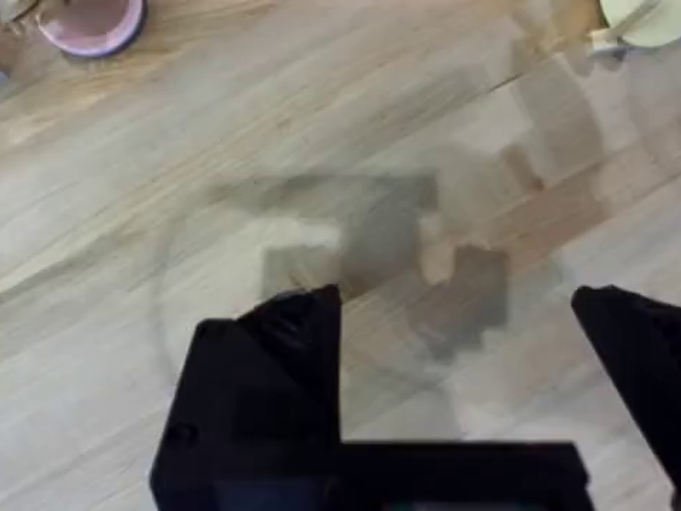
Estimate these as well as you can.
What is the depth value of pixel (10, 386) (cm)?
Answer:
That's 39.3 centimeters.
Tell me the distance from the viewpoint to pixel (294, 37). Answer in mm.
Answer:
Estimated at 402 millimeters.
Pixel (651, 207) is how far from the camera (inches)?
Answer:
Close to 16.4 inches.
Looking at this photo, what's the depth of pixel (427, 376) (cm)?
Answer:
Depth: 41.0 centimeters.
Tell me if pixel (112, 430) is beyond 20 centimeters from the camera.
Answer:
yes
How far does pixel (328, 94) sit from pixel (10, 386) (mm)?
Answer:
About 331 millimeters, straight-line.
